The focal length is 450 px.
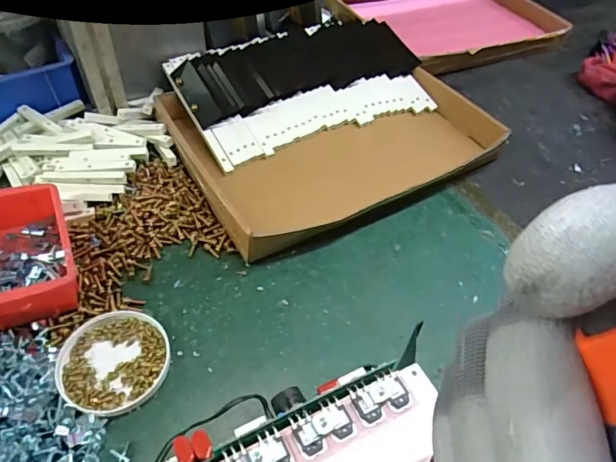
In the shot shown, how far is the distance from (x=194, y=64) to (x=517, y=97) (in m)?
0.554

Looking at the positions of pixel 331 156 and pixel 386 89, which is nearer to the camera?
pixel 331 156

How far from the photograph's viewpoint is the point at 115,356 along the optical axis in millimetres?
439

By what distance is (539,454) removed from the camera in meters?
0.087

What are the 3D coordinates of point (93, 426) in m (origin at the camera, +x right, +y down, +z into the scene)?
(-0.187, 0.171, 0.395)

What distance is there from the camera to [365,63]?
2.431 ft

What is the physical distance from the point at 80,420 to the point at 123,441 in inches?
1.68

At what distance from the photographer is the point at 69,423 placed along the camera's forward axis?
0.392 metres

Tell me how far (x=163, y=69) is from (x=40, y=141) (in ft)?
0.655

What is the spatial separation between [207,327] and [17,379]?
0.560 feet

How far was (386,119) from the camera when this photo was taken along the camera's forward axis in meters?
0.705

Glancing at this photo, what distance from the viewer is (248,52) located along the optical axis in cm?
70.8

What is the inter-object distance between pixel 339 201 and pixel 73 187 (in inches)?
12.80

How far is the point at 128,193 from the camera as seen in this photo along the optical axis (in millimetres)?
552

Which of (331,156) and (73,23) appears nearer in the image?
(73,23)

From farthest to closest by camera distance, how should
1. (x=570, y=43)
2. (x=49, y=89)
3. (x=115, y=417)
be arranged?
(x=570, y=43)
(x=49, y=89)
(x=115, y=417)

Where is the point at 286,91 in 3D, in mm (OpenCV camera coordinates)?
(-33, -213, 688)

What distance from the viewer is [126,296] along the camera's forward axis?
1.577 feet

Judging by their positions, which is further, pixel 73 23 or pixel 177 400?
pixel 73 23

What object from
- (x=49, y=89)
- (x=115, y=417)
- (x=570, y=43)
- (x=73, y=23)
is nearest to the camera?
(x=115, y=417)

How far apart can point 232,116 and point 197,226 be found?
0.191m

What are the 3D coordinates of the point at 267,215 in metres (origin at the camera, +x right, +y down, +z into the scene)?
(-0.048, -0.018, 0.536)

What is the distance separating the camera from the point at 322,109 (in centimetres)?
69.0
